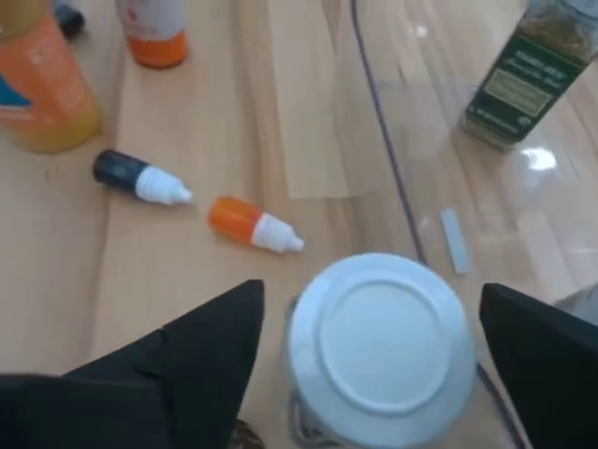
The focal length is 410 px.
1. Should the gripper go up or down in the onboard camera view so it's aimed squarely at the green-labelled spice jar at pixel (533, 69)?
up
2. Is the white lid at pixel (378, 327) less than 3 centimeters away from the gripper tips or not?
Yep.
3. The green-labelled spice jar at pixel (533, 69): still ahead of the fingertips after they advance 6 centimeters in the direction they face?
Yep.
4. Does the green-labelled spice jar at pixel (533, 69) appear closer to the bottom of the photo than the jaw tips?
Nope.
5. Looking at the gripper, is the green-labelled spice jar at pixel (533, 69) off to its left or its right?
right
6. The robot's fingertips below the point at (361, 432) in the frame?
Nope.
